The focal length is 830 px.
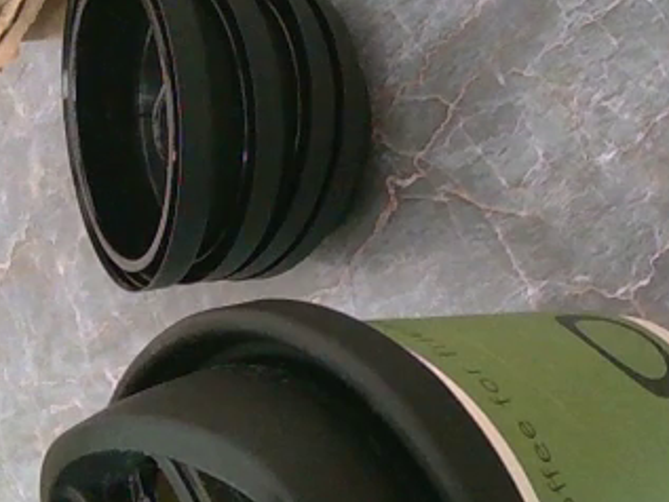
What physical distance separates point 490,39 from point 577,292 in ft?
0.23

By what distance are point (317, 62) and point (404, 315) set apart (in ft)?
0.24

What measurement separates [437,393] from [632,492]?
4.2 centimetres

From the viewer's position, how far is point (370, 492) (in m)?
0.09

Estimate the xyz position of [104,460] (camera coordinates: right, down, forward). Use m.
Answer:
(-0.032, 0.029, 0.119)

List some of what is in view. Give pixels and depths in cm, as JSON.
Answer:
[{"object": "olive-green cup", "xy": [600, 408], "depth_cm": 12.6}]

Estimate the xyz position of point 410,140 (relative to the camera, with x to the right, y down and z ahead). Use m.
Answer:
(0.022, -0.031, 0.230)

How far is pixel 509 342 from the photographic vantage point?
0.13 meters

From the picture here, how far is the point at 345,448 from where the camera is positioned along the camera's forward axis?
9.5 centimetres

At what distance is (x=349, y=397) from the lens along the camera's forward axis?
102 millimetres

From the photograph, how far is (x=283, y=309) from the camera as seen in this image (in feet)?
0.37

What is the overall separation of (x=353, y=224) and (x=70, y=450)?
0.14 m

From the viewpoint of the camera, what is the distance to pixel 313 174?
0.21 m

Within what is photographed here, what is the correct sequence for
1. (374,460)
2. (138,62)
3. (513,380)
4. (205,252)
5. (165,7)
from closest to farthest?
(374,460)
(513,380)
(165,7)
(205,252)
(138,62)

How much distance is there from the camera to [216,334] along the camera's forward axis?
0.12 metres

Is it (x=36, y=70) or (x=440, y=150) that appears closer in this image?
(x=440, y=150)

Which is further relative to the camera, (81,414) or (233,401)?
(81,414)

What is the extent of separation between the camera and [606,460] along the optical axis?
118 mm
